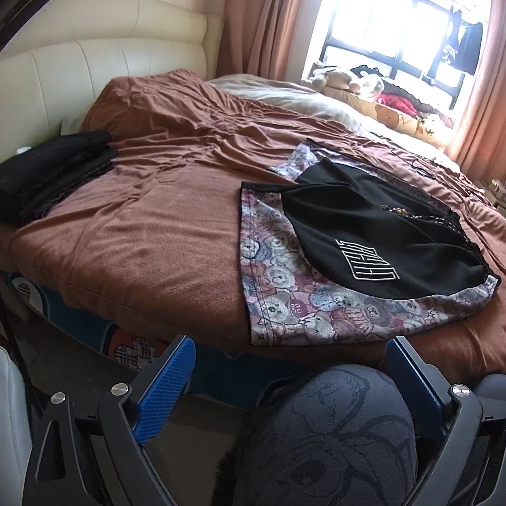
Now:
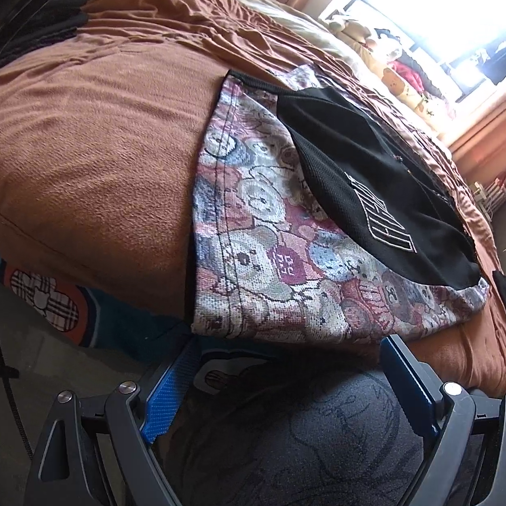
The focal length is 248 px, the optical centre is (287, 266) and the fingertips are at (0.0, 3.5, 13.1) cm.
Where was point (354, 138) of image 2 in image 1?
[343, 207]
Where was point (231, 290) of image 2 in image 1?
[267, 322]
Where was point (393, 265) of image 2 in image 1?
[376, 293]
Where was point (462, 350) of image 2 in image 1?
[467, 340]
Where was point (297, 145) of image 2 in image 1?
[298, 234]
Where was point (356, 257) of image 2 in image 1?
[342, 295]
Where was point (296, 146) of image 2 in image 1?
[297, 234]
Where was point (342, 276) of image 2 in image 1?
[331, 307]
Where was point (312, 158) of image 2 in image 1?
[308, 240]
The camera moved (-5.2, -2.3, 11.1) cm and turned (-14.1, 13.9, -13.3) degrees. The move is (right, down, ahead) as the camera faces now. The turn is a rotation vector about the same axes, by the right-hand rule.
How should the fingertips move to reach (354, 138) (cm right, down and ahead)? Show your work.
In image 1: (343, 207)
Lens distortion: too large to triangulate
Depth ~ 27.3 cm
Right of the camera ~ 8.5 cm
Down from the camera ~ -16.0 cm
Offset = (right, down, depth) - fingertips = (8.5, -16.0, 27.3) - (0.0, 3.5, 13.1) = (8.5, -19.5, 14.2) cm
Between the fingers? no
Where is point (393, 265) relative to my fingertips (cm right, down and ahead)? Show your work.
In image 1: (376, 293)
Lens distortion: small
Without the rotation = (376, 293) rotated by (14.1, -13.9, 13.3) degrees = (311, 244)
Disparity in x = 311 - 393 = -82 px
Pixels from centre = 311 - 287 = 24 px
Depth = (focal length * move right - pixels from centre * move ahead) / disparity = (248 * (-5.2) - 24 * 11.1) / (-82) = (-1289.6 - 266.4) / (-82) = -1556 / (-82) = 19.0 cm
Right of the camera ~ 8.8 cm
Down from the camera ~ -0.1 cm
Offset = (right, down, depth) - fingertips = (8.8, -0.1, 19.0) - (0.0, 3.5, 13.1) = (8.8, -3.6, 5.9) cm
Between the fingers? no
